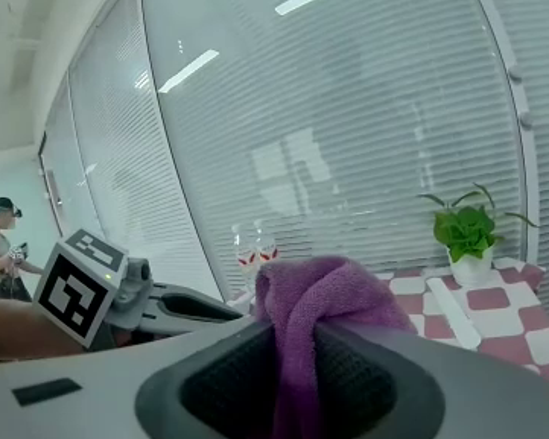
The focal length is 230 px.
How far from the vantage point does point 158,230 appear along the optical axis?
3.559ft

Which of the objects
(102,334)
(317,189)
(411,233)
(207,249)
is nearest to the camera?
(102,334)

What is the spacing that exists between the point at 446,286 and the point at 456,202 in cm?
19.4

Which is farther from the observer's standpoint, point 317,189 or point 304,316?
point 317,189

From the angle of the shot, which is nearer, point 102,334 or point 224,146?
point 102,334

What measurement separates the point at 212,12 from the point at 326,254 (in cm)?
90.6

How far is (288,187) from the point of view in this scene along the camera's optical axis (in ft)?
2.276

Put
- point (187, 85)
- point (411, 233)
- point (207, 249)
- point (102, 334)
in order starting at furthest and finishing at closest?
1. point (207, 249)
2. point (187, 85)
3. point (411, 233)
4. point (102, 334)

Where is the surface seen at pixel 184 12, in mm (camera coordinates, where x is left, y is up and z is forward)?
(360, 770, 653)

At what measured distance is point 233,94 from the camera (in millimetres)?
676

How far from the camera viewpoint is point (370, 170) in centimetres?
55.8

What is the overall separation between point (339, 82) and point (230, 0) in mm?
485

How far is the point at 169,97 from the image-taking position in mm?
809

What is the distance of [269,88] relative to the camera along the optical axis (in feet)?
2.010

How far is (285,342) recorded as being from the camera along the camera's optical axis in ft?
0.324

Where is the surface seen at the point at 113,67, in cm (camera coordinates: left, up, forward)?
(87.5, 77.9, 94.3)

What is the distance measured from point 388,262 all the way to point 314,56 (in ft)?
2.009

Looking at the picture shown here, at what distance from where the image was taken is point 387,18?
15.68 inches

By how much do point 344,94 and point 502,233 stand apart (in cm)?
55.0

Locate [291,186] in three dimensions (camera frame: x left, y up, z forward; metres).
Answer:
(-0.050, 0.102, 0.688)

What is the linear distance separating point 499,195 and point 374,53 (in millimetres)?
470

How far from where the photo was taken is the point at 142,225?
1.159 m

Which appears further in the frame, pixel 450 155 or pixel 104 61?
pixel 104 61
